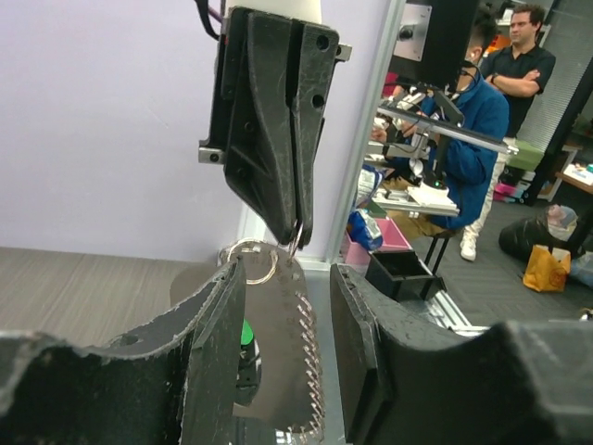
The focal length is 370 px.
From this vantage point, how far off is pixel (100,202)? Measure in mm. Roughly 818 mm.
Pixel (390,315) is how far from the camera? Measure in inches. Roughly 3.5 in.
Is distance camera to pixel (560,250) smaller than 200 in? Yep.
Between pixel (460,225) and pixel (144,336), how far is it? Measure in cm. Roughly 160.4 cm.
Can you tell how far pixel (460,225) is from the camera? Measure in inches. Roughly 59.5 in.
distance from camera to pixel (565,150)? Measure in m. Roughly 4.170 m.
